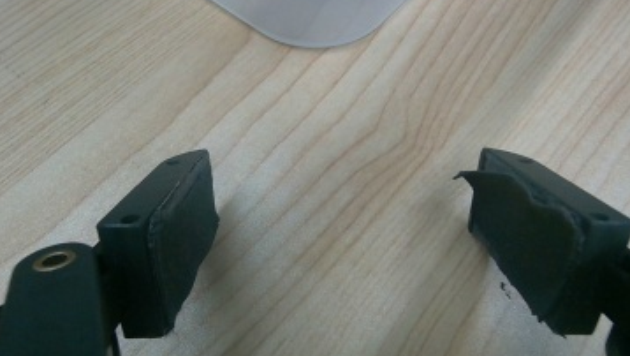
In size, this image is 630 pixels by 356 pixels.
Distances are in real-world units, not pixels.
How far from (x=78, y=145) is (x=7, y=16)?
6.4 centimetres

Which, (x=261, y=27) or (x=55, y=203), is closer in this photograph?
(x=55, y=203)

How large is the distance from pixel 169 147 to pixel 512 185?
0.097 metres

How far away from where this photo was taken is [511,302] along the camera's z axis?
10.3 centimetres

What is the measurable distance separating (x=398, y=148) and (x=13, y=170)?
120mm

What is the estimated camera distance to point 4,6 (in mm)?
142

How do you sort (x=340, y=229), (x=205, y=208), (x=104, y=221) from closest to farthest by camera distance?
(x=104, y=221)
(x=205, y=208)
(x=340, y=229)

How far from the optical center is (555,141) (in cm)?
12.1

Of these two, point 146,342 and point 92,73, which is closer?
point 146,342

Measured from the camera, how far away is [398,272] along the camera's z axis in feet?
0.348

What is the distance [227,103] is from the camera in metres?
0.126

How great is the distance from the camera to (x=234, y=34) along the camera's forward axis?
13.7cm

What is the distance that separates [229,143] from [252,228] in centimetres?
2.9

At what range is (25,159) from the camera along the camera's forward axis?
0.392ft

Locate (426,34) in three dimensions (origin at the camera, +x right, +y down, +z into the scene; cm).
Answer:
(4.0, -5.1, 13.7)

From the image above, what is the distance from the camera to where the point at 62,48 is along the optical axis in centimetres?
13.5

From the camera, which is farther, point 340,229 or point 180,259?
point 340,229

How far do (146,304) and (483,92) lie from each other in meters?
0.117

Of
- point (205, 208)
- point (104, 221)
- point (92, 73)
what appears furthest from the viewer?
point (92, 73)

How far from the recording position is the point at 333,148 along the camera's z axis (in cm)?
12.0

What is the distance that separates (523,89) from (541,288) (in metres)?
0.078

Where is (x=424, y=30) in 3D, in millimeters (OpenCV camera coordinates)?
(39, -53, 137)

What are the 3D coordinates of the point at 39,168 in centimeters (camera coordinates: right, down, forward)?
(-8.6, -0.3, 11.8)
